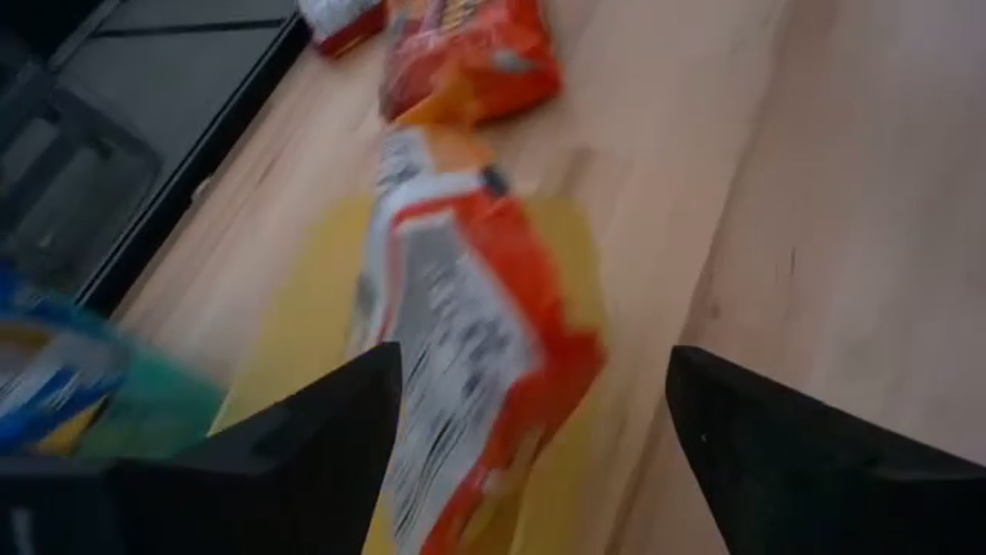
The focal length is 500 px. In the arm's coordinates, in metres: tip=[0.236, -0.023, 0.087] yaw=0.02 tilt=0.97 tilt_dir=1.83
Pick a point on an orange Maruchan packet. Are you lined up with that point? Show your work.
Orange Maruchan packet: at (481, 39)
Spot straight below the gripper: (612, 473)
Offset right in the picture: about -0.037 m
Offset up in the picture: about 0.224 m
Picture right, in the arm's axes = (cos(yaw), sin(yaw)) = (cos(0.02), sin(0.02)) = (1.000, 0.020)
Picture up, in the arm's axes = (-sin(yaw), cos(yaw)) = (-0.020, 1.000)
Move = offset right * picture right + offset up * picture up = -0.037 * (1.000, 0.020) + 0.224 * (-0.020, 1.000) = (-0.041, 0.223) m
Target = tip + move = (0.236, -0.023) + (-0.041, 0.223) = (0.195, 0.200) m
Length of the move = sqrt((-0.041)^2 + 0.223^2) = 0.227 m
Lined up (within 0.02 m)? 0.227 >= 0.02, so no
